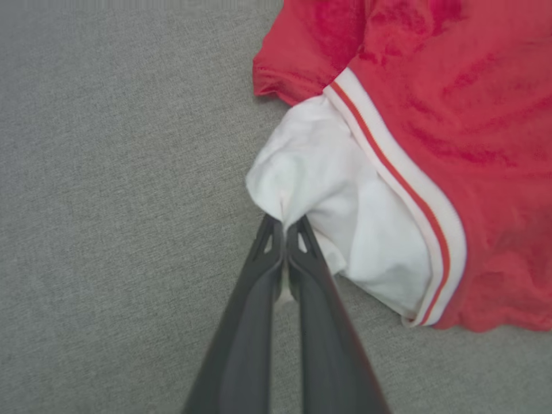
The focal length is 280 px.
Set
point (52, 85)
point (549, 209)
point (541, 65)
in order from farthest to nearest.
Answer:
point (52, 85), point (541, 65), point (549, 209)

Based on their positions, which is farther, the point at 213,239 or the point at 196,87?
the point at 196,87

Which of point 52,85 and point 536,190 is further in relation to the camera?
point 52,85

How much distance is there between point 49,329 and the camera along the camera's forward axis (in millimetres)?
154

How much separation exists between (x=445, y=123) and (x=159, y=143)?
0.550 feet

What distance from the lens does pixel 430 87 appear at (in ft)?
0.508

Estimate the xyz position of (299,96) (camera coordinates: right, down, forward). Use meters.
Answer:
(0.014, -0.065, 0.161)

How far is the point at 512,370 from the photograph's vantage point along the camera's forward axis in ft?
0.490

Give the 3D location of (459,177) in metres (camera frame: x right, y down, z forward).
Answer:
(0.094, -0.015, 0.142)

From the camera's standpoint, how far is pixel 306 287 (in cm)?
7.4

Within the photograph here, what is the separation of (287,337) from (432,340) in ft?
0.256

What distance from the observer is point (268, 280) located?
0.074m

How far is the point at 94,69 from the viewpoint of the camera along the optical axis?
18.9 centimetres

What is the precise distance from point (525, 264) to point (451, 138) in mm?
78

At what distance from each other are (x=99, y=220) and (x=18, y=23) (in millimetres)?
194

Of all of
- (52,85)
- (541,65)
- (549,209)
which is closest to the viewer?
(549,209)

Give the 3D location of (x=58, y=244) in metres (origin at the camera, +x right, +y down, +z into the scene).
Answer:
(-0.129, 0.022, 0.163)

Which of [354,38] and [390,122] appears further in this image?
[354,38]

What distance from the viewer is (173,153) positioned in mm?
171

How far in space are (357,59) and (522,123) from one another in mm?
101

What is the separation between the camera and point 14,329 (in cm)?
15.5

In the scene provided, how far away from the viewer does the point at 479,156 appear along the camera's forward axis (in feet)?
0.493

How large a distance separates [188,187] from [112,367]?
10.6 centimetres
